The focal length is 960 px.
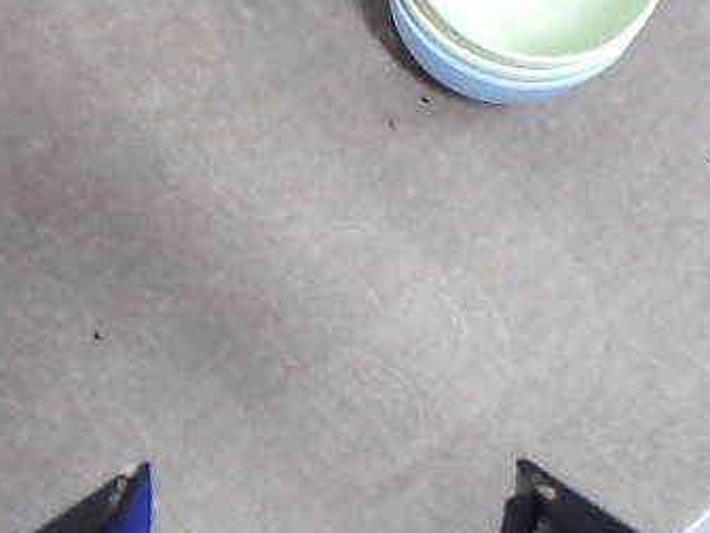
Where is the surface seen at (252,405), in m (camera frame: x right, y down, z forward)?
(-0.049, 0.067, 0.459)

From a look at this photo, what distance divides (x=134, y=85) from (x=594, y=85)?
255 millimetres

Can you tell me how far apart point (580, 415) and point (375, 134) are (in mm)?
182

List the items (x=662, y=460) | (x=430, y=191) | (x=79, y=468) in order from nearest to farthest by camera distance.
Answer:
(x=79, y=468), (x=662, y=460), (x=430, y=191)

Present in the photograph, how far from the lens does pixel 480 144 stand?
1.723ft

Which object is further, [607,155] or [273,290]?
[607,155]

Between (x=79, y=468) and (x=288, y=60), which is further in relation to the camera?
(x=288, y=60)

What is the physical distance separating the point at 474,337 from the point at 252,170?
0.14 metres

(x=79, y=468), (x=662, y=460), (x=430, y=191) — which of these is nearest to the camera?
(x=79, y=468)

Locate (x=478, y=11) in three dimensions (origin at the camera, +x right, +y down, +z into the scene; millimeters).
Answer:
(67, -138, 529)

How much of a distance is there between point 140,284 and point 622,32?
0.27 meters

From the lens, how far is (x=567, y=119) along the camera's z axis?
539 mm

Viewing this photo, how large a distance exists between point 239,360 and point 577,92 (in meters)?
0.24

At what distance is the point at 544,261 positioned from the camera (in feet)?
1.67

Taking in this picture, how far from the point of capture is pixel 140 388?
453 mm

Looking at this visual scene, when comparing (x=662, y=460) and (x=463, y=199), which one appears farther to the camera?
(x=463, y=199)

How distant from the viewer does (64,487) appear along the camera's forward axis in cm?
43.3

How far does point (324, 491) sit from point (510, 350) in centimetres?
12.0

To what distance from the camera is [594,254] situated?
0.51m

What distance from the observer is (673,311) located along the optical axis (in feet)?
1.67

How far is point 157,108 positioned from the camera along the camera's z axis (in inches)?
19.87

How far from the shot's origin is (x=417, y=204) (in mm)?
508

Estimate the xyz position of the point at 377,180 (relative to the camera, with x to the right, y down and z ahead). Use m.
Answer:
(0.012, -0.045, 0.509)
